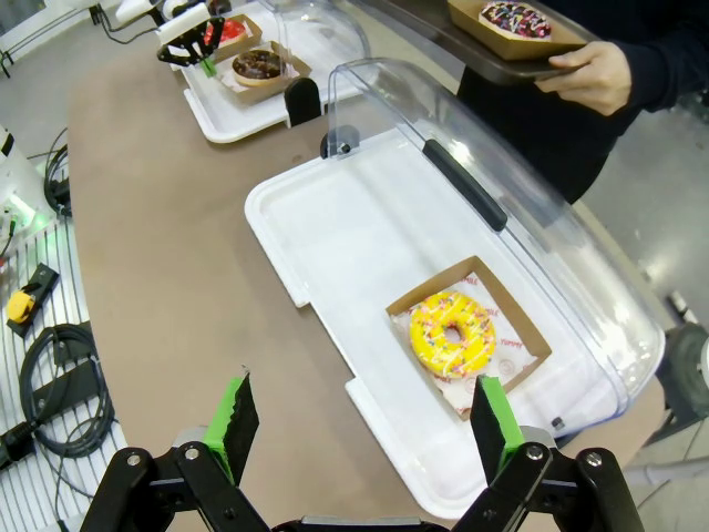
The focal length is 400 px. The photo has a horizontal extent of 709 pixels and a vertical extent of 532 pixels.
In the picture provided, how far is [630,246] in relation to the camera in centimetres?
158.8

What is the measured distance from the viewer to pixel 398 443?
36.7cm

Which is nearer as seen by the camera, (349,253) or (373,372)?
(373,372)

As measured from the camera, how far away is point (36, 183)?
66.3 cm

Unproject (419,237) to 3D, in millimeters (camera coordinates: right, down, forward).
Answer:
(80, -46, 492)

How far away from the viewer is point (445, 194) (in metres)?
0.524

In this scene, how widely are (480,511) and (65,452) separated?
67.7 centimetres

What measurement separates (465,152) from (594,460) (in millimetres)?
283

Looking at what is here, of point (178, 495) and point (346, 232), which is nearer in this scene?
point (178, 495)

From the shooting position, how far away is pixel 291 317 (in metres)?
0.450

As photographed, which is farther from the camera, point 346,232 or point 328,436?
point 346,232

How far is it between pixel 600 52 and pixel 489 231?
0.871 feet

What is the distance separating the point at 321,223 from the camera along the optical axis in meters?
0.500

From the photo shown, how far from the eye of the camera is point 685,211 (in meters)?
1.680

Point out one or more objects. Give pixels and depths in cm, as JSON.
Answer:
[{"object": "yellow donut", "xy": [452, 331], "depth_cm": 41.0}]

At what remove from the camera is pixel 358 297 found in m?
0.455

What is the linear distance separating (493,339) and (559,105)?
359mm

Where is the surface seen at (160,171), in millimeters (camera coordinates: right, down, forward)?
(-300, -159, 555)
